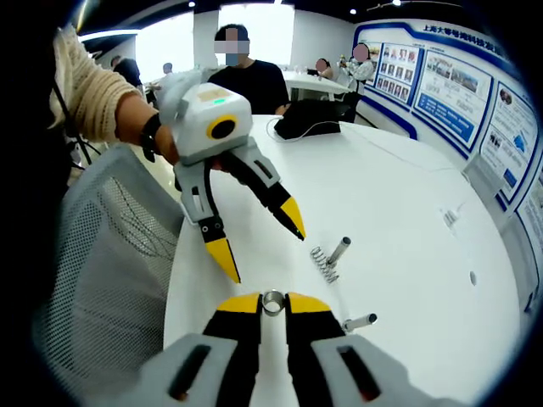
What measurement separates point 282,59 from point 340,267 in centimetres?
435.0

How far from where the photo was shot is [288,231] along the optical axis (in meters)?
0.262

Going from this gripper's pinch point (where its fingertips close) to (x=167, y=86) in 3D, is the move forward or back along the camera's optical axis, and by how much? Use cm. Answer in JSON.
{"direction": "back", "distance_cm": 2.5}

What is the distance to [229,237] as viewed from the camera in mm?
247

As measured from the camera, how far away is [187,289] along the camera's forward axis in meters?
0.189

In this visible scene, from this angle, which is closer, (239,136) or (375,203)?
(239,136)

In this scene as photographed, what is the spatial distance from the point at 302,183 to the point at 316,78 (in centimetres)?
252.5

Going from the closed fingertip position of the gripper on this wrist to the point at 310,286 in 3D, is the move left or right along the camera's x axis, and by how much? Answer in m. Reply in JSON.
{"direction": "right", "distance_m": 0.040}

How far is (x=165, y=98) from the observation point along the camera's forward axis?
0.327 ft

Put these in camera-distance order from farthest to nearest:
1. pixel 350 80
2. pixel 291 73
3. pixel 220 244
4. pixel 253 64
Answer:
pixel 291 73, pixel 350 80, pixel 253 64, pixel 220 244

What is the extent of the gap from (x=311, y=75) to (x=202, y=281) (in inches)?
129.76

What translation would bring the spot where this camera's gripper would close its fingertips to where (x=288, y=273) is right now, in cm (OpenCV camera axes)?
(1.4, 2.0, 9.2)

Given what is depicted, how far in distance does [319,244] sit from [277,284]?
8.5 cm

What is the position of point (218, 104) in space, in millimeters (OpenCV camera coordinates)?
(-42, -79, 113)

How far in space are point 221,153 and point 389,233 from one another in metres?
0.293

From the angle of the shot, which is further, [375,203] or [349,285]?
[375,203]

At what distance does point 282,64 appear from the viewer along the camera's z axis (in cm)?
300.8

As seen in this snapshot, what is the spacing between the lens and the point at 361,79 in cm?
157.8

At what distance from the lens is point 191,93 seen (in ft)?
0.371

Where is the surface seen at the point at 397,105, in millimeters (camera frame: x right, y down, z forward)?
(1995, -1694, 2023)

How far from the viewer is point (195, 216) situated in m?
0.153

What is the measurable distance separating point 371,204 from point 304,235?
7.86 inches

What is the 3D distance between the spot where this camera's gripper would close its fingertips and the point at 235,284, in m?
0.097

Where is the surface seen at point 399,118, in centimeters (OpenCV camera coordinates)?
(199.1, -146.4, 206.8)

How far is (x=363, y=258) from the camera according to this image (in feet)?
0.772

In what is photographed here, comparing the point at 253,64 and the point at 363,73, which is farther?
the point at 363,73

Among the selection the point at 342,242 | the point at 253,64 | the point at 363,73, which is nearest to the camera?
the point at 342,242
